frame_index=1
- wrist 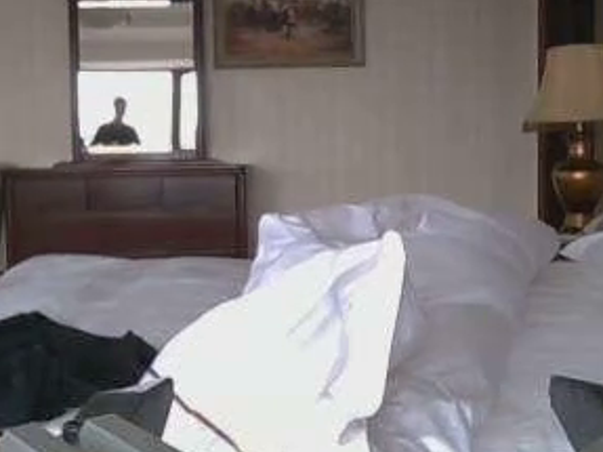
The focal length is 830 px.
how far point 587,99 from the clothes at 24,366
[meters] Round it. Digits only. 2.5
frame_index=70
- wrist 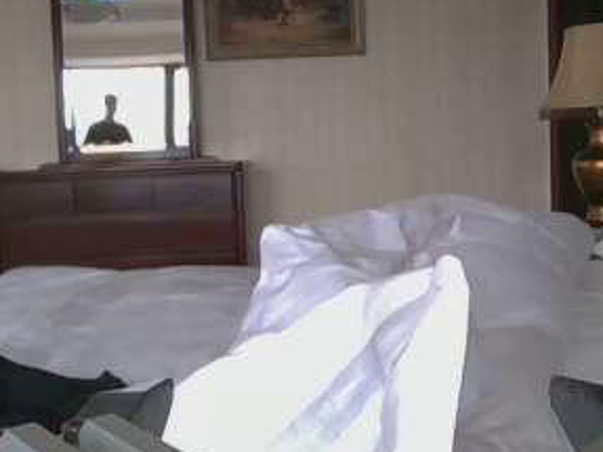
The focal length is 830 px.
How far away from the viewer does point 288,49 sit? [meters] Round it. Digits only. 4.2
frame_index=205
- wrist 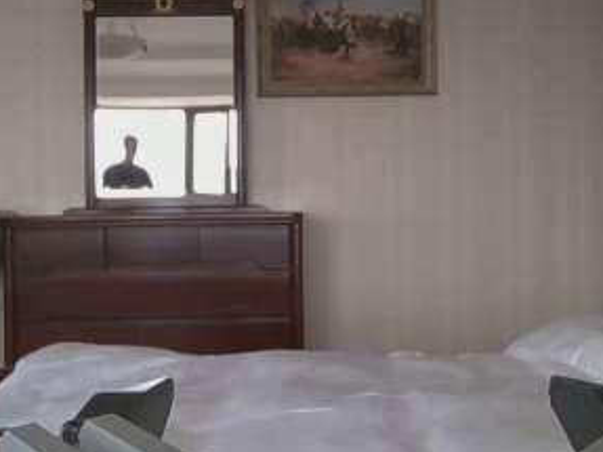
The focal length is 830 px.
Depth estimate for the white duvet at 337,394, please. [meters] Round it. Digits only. 1.3
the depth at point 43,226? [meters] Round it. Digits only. 3.2
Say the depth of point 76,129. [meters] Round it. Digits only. 3.7
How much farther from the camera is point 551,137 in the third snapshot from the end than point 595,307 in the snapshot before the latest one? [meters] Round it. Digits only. 2.6
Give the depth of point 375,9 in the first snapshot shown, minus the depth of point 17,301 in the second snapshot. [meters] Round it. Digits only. 2.6
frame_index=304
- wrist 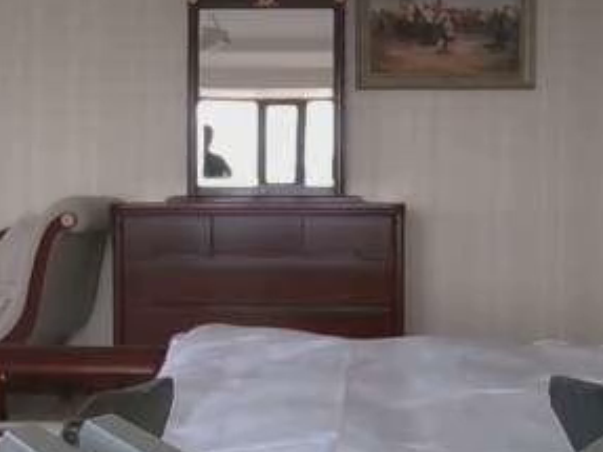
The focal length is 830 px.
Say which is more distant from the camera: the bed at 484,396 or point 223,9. point 223,9
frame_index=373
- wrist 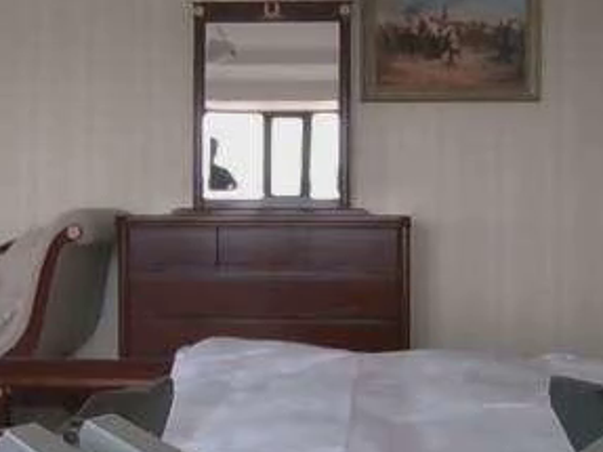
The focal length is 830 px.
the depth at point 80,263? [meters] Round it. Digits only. 3.2
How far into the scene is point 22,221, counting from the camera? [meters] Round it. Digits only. 3.8
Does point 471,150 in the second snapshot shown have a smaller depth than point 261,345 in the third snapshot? Nope
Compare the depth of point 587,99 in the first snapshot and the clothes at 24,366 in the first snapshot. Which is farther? point 587,99 in the first snapshot
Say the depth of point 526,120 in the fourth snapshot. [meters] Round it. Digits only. 3.7
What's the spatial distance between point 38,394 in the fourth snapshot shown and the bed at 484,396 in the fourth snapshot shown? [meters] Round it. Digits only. 2.8
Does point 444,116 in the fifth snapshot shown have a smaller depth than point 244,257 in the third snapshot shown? Nope
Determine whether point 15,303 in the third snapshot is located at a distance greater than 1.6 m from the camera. Yep
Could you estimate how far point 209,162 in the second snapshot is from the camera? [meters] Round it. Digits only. 3.8
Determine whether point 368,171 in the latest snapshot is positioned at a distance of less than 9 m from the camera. Yep
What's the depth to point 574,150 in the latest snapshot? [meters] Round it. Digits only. 3.7
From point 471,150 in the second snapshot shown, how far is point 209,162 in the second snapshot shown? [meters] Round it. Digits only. 1.4
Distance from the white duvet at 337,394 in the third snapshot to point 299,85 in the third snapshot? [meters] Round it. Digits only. 2.5
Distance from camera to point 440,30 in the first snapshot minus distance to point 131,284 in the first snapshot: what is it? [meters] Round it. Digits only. 2.4
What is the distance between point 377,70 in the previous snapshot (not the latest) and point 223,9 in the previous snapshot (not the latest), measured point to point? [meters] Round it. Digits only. 0.7
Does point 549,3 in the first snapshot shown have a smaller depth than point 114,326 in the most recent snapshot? Nope
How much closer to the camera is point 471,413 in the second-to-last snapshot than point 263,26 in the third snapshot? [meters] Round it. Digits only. 2.5
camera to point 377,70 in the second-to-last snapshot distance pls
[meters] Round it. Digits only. 3.7
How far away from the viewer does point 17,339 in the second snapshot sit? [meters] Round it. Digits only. 1.4
